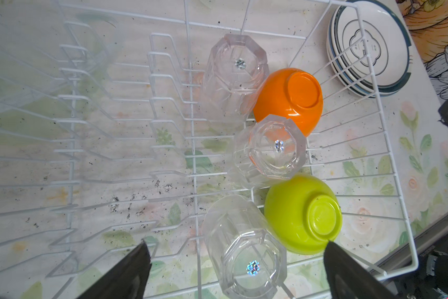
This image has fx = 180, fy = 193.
How far forward until the jaws are level with the dish rack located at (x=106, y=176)? [metres]
0.144
Looking down the gripper's axis, how far ahead of the tips is the orange bowl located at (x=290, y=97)? [metres]
0.185
Tell me whether the dish rack sits left of the fingers.
yes
What left/right and up/down correction puts the orange bowl dead ahead of the jaws? [metres] Positive means right and down.
(+0.075, -0.042)
